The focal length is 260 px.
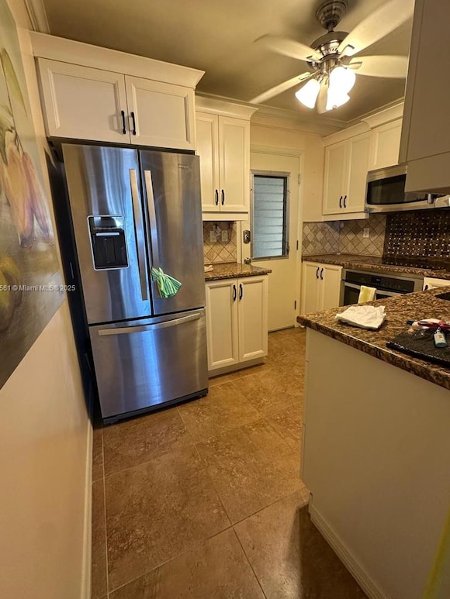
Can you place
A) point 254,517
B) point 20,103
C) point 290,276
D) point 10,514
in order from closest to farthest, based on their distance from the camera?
point 10,514 < point 20,103 < point 254,517 < point 290,276

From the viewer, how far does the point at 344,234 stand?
3.61 m

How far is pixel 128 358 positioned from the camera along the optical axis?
72.6 inches

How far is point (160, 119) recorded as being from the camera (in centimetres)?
170

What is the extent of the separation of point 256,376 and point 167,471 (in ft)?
3.81

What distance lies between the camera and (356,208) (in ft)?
9.72

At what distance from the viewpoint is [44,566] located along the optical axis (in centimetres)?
66

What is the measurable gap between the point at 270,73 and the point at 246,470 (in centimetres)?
293

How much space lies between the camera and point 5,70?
70 cm

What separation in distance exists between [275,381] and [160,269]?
1.44m

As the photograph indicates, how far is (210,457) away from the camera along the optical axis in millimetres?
1629

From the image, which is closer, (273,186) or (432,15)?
(432,15)

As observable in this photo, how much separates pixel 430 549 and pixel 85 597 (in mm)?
1164

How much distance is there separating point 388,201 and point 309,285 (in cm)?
123

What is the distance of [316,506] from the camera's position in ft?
4.07

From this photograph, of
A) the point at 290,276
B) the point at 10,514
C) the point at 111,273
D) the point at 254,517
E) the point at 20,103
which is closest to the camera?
the point at 10,514

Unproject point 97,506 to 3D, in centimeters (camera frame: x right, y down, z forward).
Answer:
(-64, 103, 136)

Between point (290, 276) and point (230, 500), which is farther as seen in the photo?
point (290, 276)

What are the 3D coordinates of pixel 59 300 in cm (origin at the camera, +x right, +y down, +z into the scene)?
(-68, 0, 109)

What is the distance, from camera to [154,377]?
1.96 metres

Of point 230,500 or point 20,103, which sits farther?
point 230,500

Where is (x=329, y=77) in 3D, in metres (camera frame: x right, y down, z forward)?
(0.64, -1.37, 1.56)

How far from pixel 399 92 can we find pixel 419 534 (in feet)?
10.9
